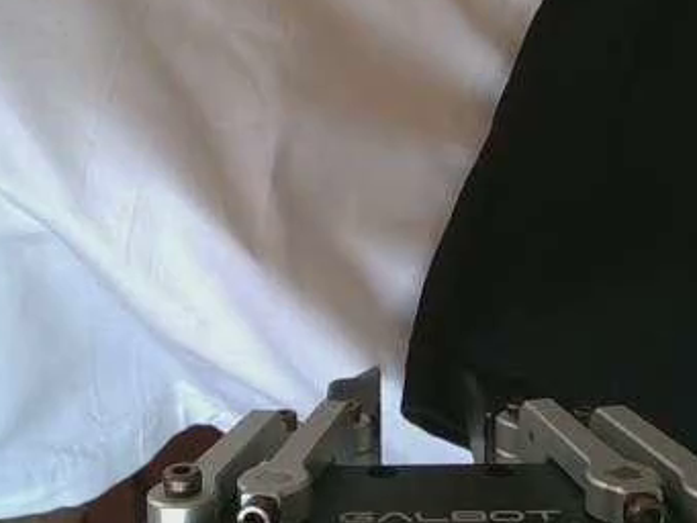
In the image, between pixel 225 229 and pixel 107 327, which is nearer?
pixel 225 229

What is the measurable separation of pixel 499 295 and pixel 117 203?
113mm

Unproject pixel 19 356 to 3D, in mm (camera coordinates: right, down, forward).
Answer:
(-105, 30, 263)

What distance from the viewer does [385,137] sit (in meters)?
0.247

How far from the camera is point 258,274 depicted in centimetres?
23.3

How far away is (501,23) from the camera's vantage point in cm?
26.9

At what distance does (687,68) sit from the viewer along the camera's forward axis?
0.271 m

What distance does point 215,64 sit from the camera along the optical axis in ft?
0.779

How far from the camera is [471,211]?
0.800ft

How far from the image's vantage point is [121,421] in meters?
0.306

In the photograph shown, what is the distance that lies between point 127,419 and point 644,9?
0.240m

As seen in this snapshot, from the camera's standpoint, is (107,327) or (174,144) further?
(107,327)

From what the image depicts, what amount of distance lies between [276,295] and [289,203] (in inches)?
1.06

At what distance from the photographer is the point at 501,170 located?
9.81 inches

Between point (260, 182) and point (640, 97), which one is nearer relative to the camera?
point (260, 182)

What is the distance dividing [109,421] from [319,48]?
15.7cm

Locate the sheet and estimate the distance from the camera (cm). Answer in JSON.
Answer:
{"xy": [174, 78], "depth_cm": 23.3}

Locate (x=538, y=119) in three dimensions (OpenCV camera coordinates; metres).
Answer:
(0.061, -0.046, 0.256)
